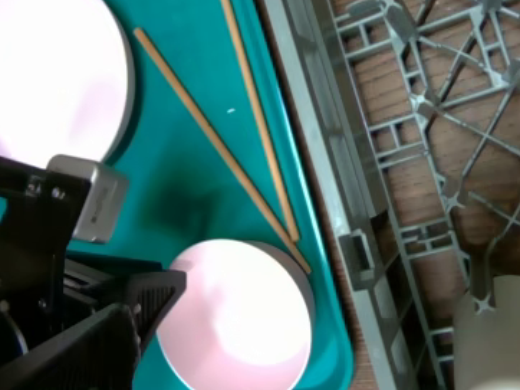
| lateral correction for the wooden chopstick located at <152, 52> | left by 5.7 inches |
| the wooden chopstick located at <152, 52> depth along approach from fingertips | 11.9 inches |
